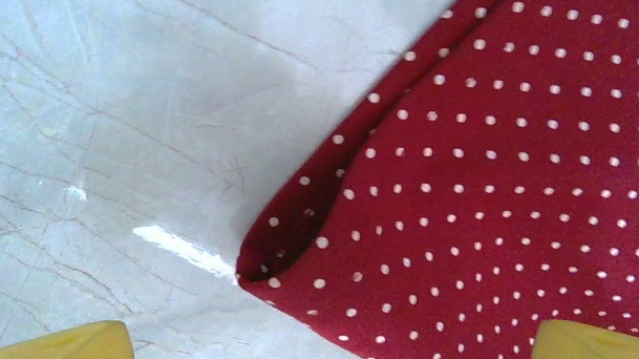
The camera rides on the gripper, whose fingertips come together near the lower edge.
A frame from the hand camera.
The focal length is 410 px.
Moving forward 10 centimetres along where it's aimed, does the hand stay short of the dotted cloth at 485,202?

Nope

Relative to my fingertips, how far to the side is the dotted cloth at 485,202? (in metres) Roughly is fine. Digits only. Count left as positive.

-0.06

